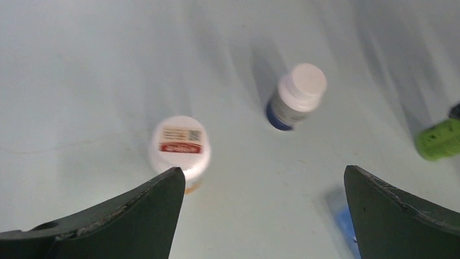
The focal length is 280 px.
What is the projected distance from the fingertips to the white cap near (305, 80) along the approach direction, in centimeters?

14.9 centimeters.

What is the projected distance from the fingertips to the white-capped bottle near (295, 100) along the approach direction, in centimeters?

13.9 centimeters.

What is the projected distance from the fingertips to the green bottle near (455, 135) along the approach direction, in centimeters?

14.7 centimeters.

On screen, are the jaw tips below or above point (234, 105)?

Below.

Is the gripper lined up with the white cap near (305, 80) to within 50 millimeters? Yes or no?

No.

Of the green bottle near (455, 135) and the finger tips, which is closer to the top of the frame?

The green bottle near (455, 135).

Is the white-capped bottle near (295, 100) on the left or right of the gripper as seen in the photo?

Right.

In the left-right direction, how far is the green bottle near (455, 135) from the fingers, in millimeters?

242 millimeters right.

